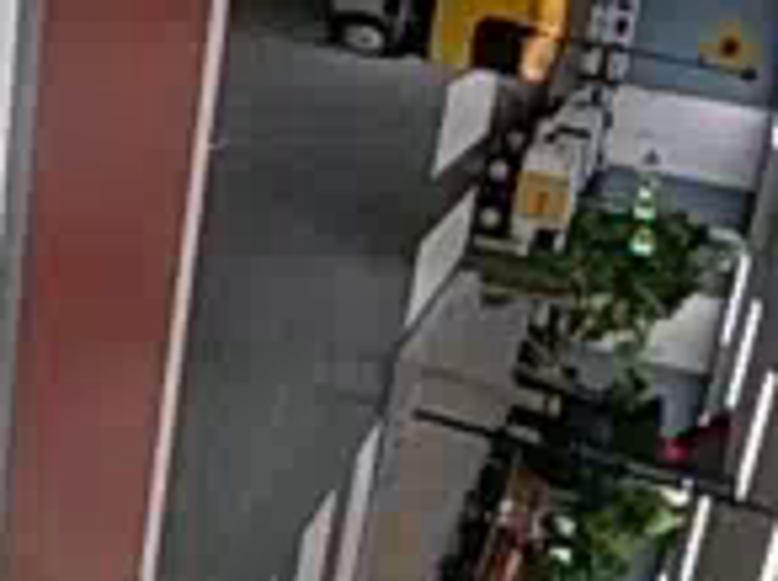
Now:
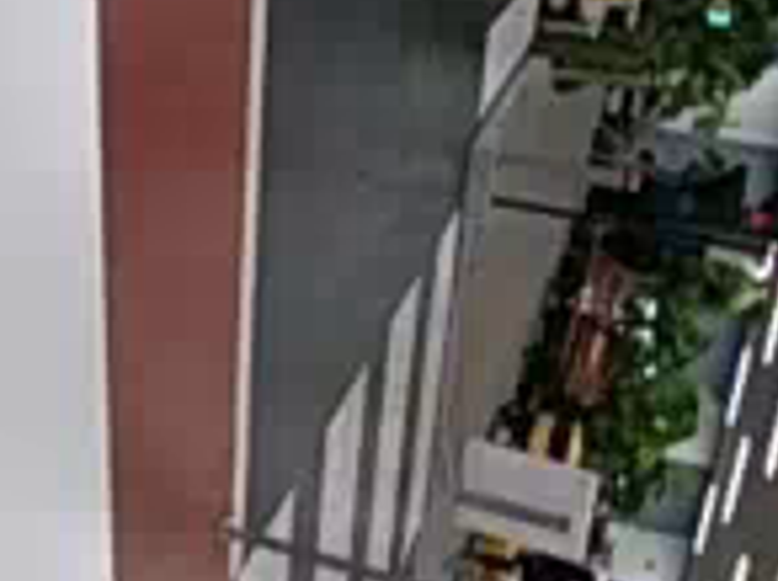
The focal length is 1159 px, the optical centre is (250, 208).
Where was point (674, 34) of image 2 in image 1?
[598, 259]
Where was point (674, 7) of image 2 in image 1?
[600, 233]
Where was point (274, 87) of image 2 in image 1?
[201, 296]
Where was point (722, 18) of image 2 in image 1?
[645, 248]
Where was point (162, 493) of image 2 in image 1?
out of view
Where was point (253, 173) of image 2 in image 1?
[172, 380]
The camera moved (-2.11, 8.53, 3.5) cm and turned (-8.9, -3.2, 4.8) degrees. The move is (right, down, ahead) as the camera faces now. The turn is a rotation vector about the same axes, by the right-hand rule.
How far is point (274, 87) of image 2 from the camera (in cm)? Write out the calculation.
Same point in image 1: (201, 296)
Lens distortion: small
With the camera's turn undone = (201, 296) rotated by (8.9, 3.2, -4.8) degrees = (266, 117)
Parallax in y = 117 − 87 = 30 px
Pixels from centre = 117 − 208 = -91 px
Depth = (focal length × move down − pixels from centre × move ahead) / parallax = (1159 × 8.53 − (-91) × 3.5) / 30 = (9886.27 − (-318.5)) / 30 = 10204.77 / 30 = 340.2 cm
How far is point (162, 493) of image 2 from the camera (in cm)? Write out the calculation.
Same point in image 1: out of view, so can't triangulate
Depth ≈ 318.8 cm
